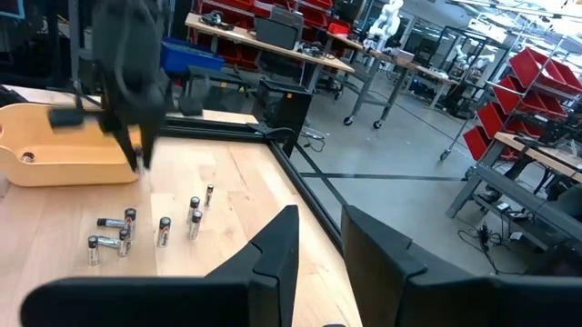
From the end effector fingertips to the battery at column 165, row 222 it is 0.34 m.
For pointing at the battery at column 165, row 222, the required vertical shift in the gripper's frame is down.
